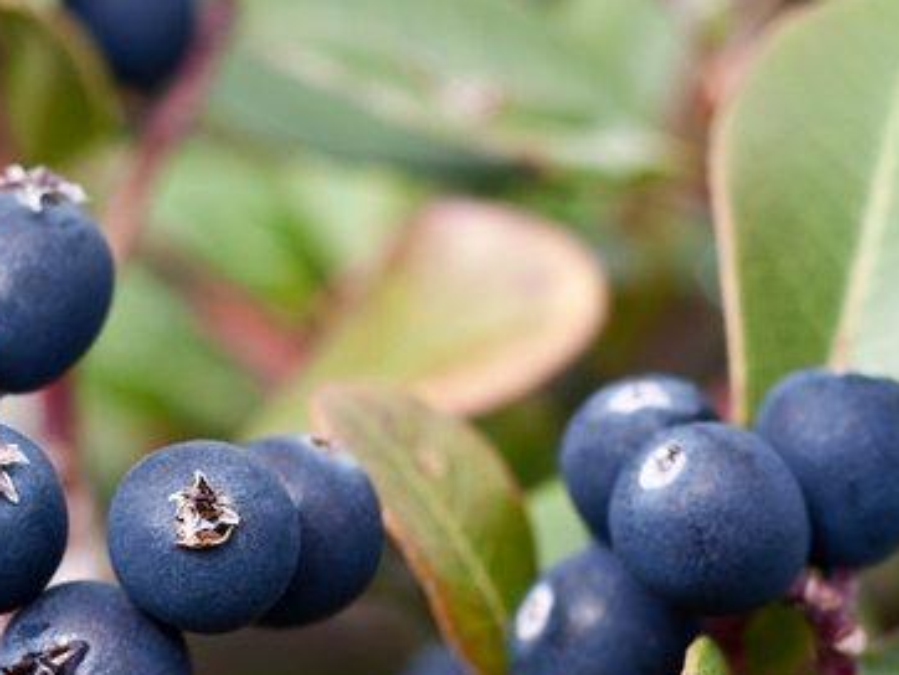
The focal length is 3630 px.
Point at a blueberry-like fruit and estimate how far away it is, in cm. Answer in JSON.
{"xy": [21, 279], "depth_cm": 17.3}
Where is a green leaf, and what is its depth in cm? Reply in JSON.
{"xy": [892, 172], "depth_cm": 19.9}
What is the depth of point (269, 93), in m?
0.251
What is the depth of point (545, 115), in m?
0.241
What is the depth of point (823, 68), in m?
0.200
